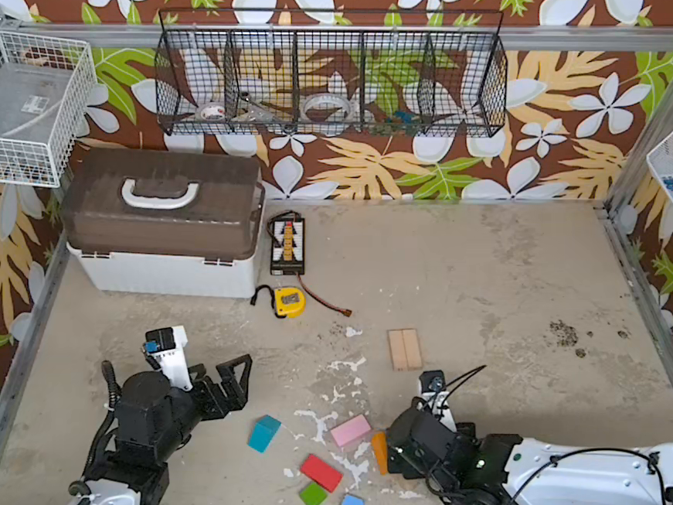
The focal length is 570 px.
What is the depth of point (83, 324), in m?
1.041
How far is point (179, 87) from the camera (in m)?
1.008
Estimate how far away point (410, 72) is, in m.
0.983
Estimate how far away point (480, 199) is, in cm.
126.2
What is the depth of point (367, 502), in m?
0.839
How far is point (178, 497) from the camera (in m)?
0.859
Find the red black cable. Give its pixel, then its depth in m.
(348, 312), 1.055 m
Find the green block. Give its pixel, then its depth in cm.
(313, 495), 84.6 cm
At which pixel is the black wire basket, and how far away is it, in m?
(297, 72), 0.986 m
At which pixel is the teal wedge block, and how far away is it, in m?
(261, 432), 0.889 m
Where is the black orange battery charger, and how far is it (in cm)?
(287, 235), 115.1 cm
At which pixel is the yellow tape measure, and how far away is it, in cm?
(290, 302), 104.4 cm
